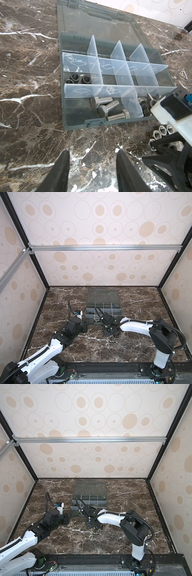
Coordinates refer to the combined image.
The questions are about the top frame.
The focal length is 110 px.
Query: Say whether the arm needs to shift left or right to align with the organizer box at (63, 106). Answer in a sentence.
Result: To center on the organizer box at (63, 106), the arm must translate left.
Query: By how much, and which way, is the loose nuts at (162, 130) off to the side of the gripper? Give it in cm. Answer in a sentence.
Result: The arm's lateral step to align the jaws with the loose nuts at (162, 130) is 18.0cm right.
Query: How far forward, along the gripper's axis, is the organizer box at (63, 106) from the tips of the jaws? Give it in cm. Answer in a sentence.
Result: Only counting the approach direction, the organizer box at (63, 106) is forward of the fingertip plane by 9.0cm.
